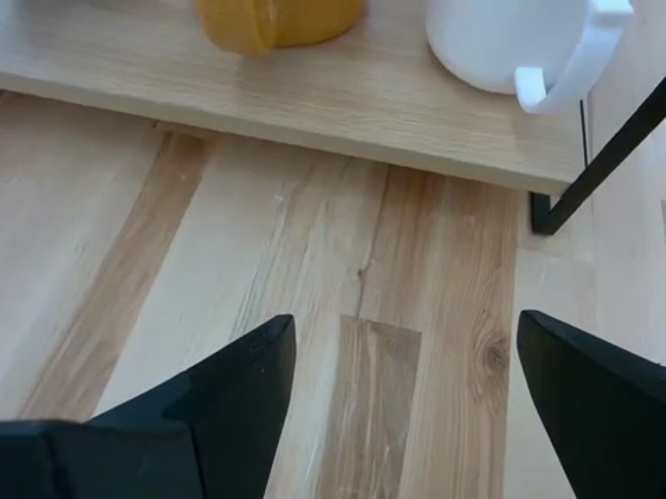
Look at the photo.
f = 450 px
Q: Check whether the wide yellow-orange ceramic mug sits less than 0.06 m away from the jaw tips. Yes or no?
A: no
